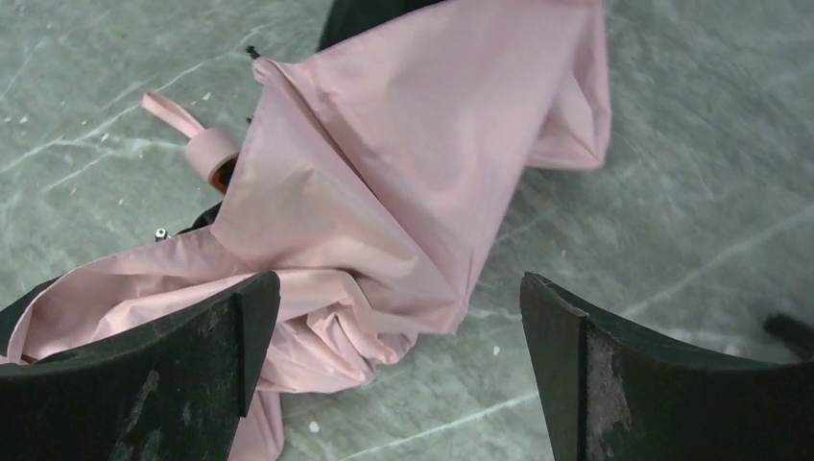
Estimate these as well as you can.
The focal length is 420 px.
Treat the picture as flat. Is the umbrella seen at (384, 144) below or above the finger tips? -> above
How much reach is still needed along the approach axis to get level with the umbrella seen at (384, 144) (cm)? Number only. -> 4.5
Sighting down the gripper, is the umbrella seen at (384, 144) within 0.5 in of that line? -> no
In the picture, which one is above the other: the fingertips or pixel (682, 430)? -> the fingertips
